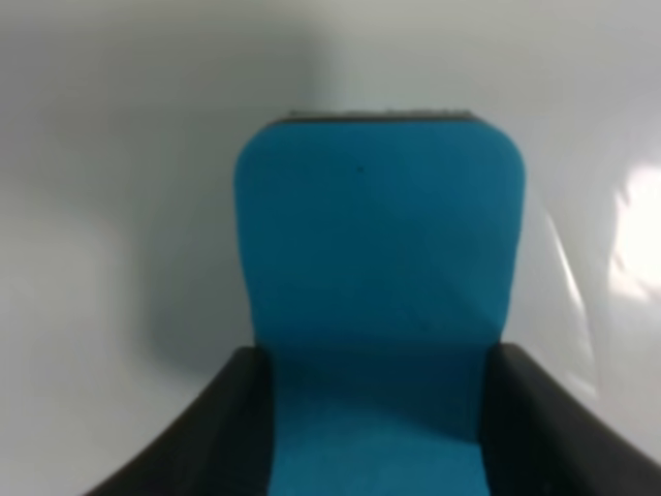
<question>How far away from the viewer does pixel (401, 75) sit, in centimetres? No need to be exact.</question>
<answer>I'd estimate 14cm.</answer>
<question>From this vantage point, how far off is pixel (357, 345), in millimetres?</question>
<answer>Maybe 115mm.</answer>
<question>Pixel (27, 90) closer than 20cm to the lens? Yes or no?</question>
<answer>Yes.</answer>
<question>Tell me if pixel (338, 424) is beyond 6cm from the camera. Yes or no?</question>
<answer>Yes.</answer>
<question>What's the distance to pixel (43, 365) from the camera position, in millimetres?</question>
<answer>Close to 156mm.</answer>
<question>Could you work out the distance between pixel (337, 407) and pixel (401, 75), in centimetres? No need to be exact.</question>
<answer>7cm or so.</answer>
